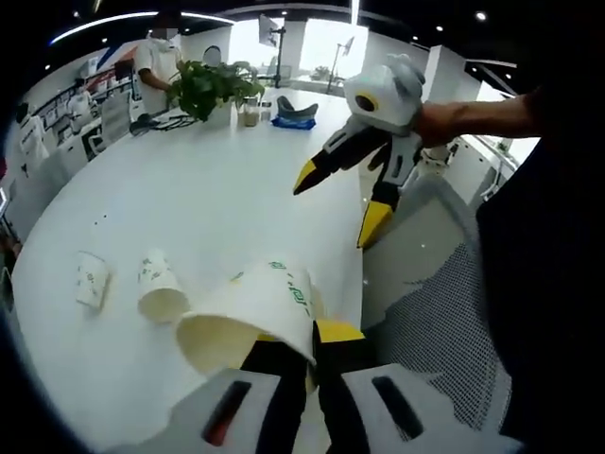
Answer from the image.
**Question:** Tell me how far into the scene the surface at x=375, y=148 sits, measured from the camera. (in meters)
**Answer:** 0.236 metres

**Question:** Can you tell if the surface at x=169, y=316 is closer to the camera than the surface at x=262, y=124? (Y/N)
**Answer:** Y

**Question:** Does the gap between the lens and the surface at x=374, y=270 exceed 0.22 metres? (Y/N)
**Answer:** Y

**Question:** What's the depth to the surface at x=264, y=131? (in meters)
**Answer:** 0.683 metres

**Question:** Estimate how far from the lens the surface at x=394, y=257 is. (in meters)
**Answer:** 0.325 metres

